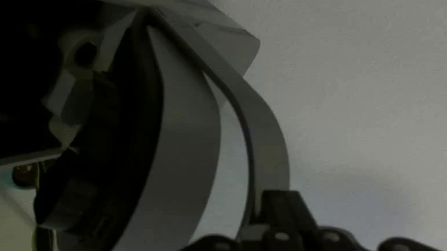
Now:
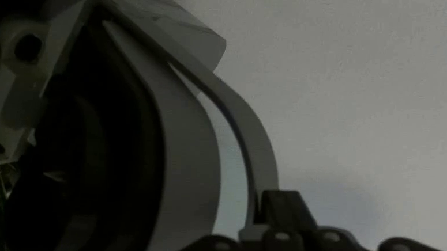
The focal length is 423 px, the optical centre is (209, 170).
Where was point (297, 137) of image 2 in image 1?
[327, 133]
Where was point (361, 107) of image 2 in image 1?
[392, 104]
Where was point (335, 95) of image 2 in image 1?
[366, 91]
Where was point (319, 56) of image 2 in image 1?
[350, 53]
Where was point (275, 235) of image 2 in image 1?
on the gripper
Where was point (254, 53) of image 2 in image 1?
[285, 50]
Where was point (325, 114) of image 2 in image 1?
[355, 110]
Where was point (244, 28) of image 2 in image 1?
[276, 25]
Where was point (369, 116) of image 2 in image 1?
[399, 112]
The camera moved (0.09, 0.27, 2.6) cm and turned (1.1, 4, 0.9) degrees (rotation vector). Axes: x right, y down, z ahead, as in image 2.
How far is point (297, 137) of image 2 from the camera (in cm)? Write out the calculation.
Match in image 1: (327, 133)
Lens distortion: small
Corrected for the turn = (327, 133) rotated by (-1.1, -4, -0.9) degrees = (295, 140)
Shift in y = 140 - 137 = 3 px, too small to triangulate
Depth: about 70.9 cm
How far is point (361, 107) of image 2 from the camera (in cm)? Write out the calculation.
Match in image 1: (392, 104)
Lens distortion: small
Corrected for the turn = (392, 104) rotated by (-1.1, -4, -0.9) degrees = (357, 111)
Shift in x = 357 - 361 = -4 px, too small to triangulate
Depth: about 65.1 cm
